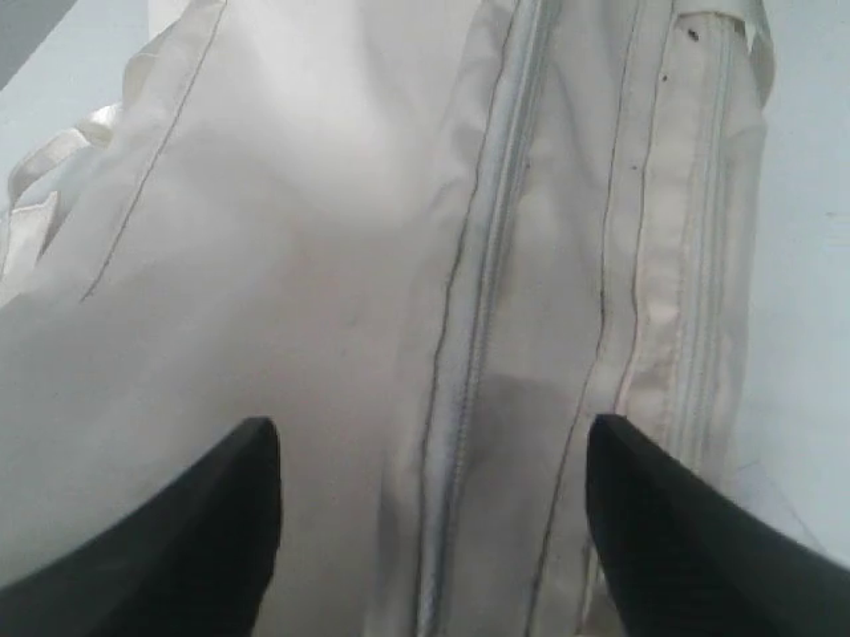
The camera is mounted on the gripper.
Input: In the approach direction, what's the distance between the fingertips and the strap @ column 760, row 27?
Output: 13.8 cm.
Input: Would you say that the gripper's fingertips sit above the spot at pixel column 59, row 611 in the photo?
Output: Yes.
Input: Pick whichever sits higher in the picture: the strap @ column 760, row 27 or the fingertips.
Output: The strap @ column 760, row 27.
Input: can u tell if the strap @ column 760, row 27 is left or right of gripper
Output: Right.
